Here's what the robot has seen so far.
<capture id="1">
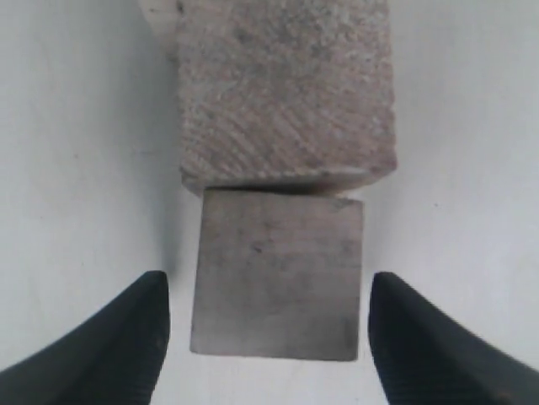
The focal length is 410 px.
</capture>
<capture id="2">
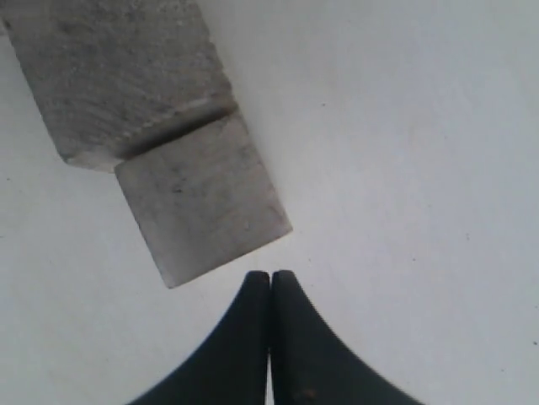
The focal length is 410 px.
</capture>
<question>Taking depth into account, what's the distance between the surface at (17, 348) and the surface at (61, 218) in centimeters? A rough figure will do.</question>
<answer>about 5 centimeters</answer>
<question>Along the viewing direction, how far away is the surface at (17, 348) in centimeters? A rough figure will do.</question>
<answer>about 16 centimeters</answer>
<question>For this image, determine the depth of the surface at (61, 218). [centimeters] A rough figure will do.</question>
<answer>about 16 centimeters</answer>
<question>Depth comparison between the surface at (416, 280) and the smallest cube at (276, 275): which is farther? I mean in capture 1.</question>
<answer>the surface at (416, 280)</answer>
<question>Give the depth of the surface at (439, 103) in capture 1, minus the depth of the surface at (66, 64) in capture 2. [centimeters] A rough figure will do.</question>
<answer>3 centimeters</answer>
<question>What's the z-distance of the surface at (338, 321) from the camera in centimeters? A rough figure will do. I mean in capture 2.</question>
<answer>about 15 centimeters</answer>
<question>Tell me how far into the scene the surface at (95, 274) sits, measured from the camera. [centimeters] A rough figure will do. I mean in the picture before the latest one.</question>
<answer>about 13 centimeters</answer>
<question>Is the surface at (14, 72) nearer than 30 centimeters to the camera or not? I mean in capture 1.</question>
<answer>yes</answer>
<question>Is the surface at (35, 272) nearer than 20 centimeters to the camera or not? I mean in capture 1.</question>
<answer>yes</answer>
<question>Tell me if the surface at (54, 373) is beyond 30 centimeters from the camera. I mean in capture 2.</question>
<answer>no</answer>
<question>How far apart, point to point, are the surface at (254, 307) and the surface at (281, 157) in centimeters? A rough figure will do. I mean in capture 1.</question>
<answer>about 3 centimeters</answer>
